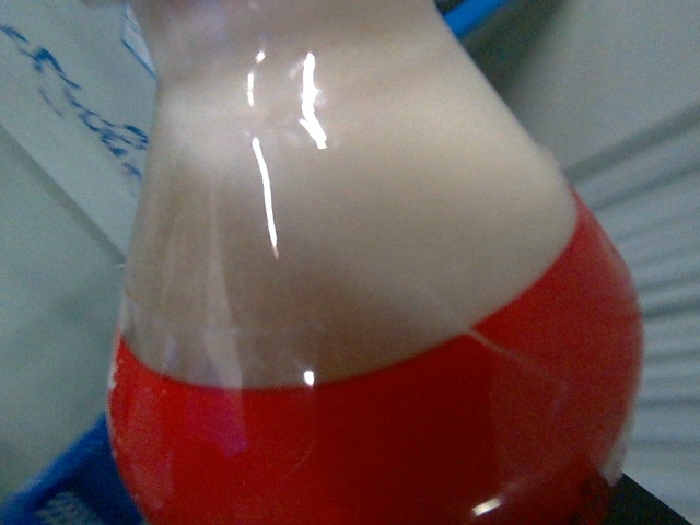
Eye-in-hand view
- Give me the range from the camera to pixel (89, 114). Round it.
- 56 centimeters
